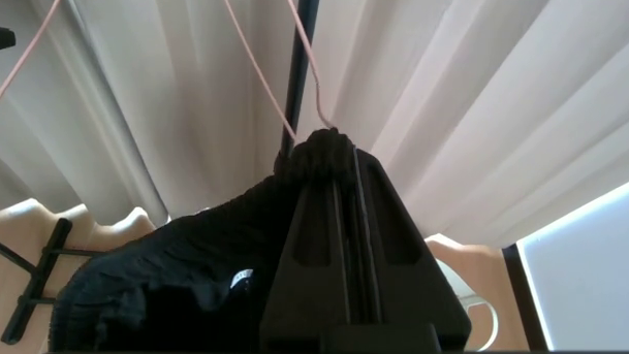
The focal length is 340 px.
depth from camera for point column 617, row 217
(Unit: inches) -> 38.9 in
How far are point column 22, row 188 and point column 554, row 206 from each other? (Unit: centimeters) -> 178.5 cm
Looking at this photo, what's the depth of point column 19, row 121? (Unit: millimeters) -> 826 mm
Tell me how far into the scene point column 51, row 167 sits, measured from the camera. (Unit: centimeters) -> 99.6 cm
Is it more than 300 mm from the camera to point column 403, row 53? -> Yes
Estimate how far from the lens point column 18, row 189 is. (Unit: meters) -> 1.133 m
